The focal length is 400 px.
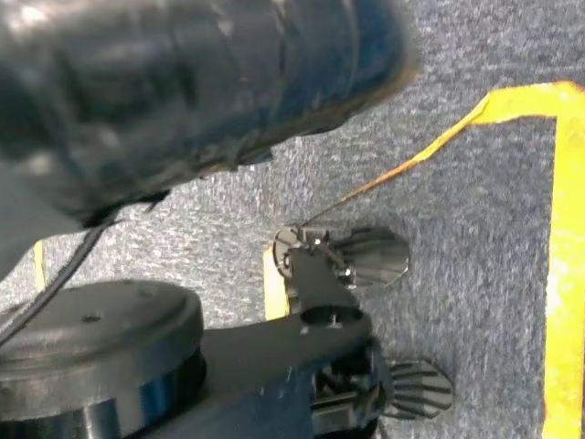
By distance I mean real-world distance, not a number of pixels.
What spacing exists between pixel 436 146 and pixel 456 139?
0.02 m

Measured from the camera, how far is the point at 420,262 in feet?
1.16

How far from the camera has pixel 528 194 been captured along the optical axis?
1.004 ft

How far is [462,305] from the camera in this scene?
337 millimetres

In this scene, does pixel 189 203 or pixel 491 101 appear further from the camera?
pixel 189 203

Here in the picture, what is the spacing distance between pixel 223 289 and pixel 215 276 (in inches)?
0.74

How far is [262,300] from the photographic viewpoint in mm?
442

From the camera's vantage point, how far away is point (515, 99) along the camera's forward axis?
0.30 m

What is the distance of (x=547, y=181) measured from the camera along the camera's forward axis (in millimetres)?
299

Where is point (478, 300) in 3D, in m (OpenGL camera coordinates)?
(0.155, -0.067, -0.331)

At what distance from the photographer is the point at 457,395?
1.143 feet

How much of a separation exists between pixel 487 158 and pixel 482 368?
176 mm

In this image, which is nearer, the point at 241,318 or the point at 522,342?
the point at 522,342

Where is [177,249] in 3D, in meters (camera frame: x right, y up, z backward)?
(-0.147, -0.038, -0.502)

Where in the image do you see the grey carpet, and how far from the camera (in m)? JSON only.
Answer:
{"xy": [482, 164], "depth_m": 0.320}

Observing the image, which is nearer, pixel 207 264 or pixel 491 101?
pixel 491 101

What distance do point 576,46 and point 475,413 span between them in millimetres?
301

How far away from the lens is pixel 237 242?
453 mm
